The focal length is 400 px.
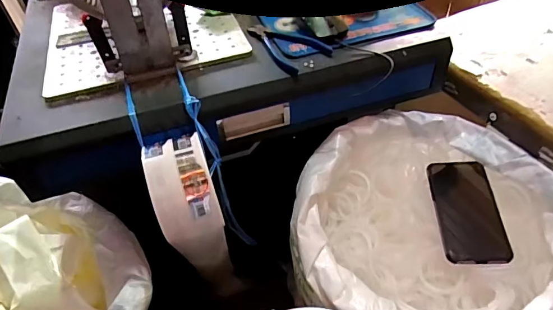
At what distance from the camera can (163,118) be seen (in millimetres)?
521

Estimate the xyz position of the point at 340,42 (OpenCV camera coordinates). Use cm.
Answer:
(9.6, -16.9, 59.3)

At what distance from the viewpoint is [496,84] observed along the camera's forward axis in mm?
621

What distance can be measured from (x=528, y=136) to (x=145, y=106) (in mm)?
543

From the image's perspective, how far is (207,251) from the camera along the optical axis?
570 mm

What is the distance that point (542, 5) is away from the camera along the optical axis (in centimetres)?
79.6

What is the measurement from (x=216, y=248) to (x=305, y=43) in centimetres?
33.2

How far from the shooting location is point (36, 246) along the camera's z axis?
66.1 centimetres

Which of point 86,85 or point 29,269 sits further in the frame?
point 29,269

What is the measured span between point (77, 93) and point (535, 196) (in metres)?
0.654

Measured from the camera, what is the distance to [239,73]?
559 mm

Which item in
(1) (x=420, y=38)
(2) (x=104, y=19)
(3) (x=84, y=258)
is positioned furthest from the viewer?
(3) (x=84, y=258)

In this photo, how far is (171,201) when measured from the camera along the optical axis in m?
0.459

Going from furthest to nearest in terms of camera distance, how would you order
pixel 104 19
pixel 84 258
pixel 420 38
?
1. pixel 84 258
2. pixel 420 38
3. pixel 104 19

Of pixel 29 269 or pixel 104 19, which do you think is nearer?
pixel 104 19

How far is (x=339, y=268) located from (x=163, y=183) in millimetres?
264

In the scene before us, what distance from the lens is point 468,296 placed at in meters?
0.525

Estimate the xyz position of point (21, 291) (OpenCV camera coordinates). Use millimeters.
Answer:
(-393, 212, 611)

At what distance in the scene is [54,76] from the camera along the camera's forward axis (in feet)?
1.831

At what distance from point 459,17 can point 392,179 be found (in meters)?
0.382

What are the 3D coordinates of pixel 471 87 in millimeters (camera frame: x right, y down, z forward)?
(313, -109, 633)

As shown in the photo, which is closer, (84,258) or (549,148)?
(549,148)

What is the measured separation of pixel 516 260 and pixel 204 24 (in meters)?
0.568
